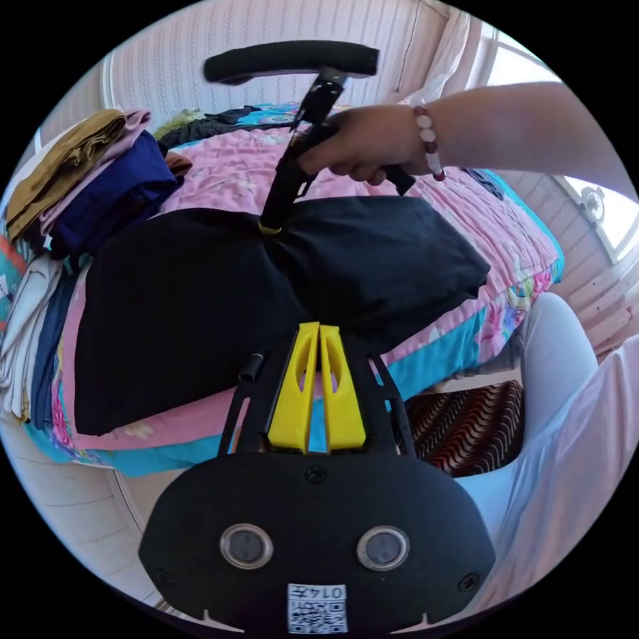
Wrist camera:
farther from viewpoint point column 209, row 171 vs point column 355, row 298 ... Point column 209, row 171
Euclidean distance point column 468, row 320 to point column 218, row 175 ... 0.64 m
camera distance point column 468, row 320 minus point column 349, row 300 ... 0.06 m
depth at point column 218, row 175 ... 0.36 m
